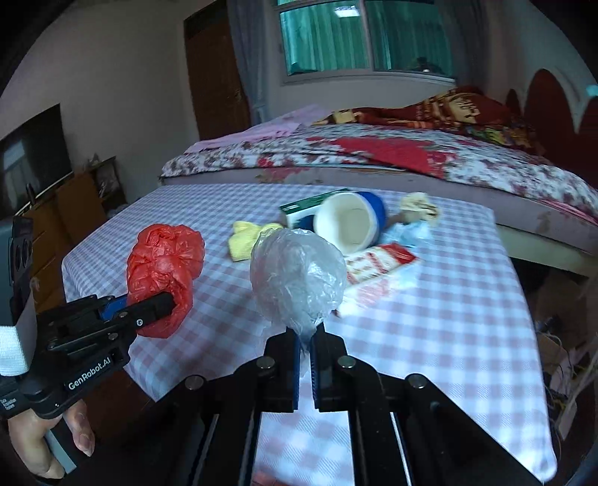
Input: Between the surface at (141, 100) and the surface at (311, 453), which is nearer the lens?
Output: the surface at (311, 453)
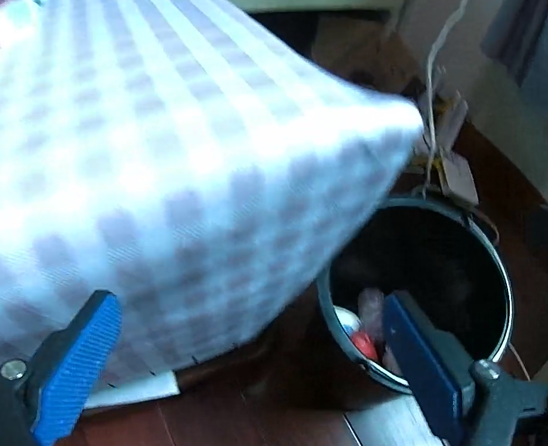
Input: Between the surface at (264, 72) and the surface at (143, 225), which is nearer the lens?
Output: the surface at (143, 225)
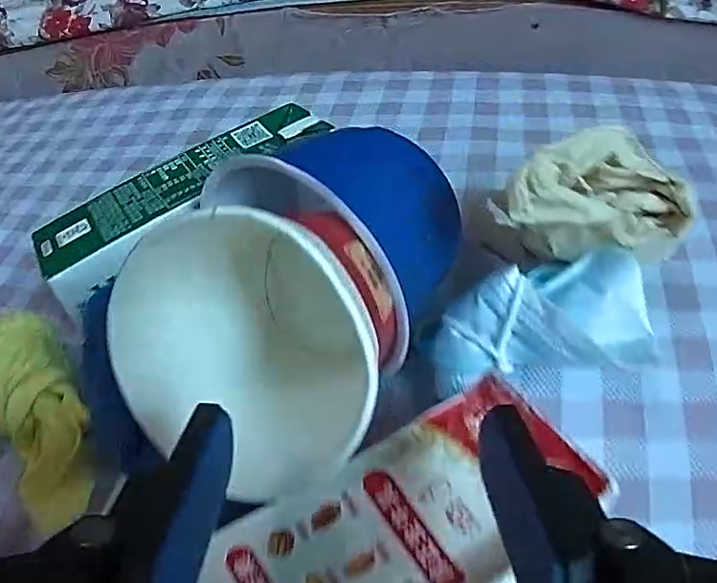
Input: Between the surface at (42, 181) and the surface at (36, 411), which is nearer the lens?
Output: the surface at (36, 411)
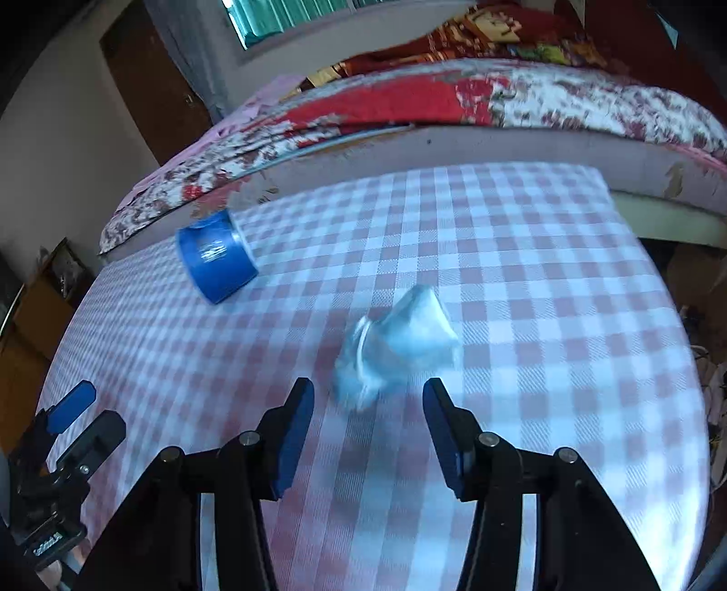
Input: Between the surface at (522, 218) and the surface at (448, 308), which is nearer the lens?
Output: the surface at (448, 308)
